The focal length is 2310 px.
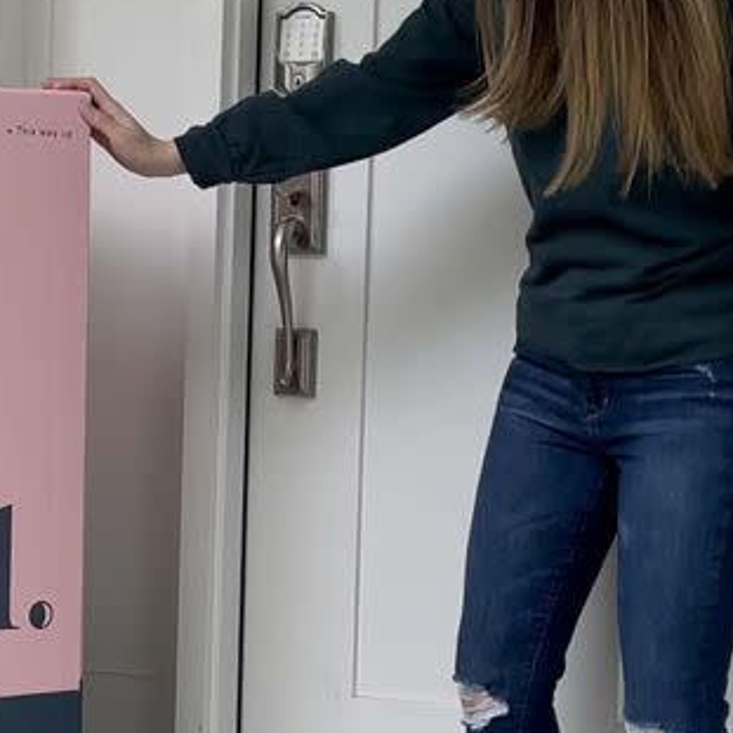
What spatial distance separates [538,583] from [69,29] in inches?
40.2

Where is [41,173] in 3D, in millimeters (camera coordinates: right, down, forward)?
(-354, -210, 2510)

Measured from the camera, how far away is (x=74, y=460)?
8.43 ft

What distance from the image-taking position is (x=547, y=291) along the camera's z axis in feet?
8.19

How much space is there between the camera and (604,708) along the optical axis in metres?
2.80

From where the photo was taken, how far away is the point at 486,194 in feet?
9.32

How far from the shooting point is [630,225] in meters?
2.41

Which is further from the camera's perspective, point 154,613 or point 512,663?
point 154,613

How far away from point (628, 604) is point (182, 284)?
0.83 metres

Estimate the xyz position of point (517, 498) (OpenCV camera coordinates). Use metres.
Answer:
(0.16, 0.14, 2.53)

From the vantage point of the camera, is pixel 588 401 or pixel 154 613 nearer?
pixel 588 401

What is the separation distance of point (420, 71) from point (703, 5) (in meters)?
0.39

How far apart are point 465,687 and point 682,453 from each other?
0.38 meters

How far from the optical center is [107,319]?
9.98ft

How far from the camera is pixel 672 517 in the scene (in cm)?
239

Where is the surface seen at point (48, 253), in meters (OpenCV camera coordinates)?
(-0.35, -0.12, 2.52)

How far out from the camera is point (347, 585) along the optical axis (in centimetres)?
292

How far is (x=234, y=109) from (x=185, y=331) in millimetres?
420

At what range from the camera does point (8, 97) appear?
247 centimetres

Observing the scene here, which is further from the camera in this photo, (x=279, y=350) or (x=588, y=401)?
(x=279, y=350)

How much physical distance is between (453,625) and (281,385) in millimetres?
372
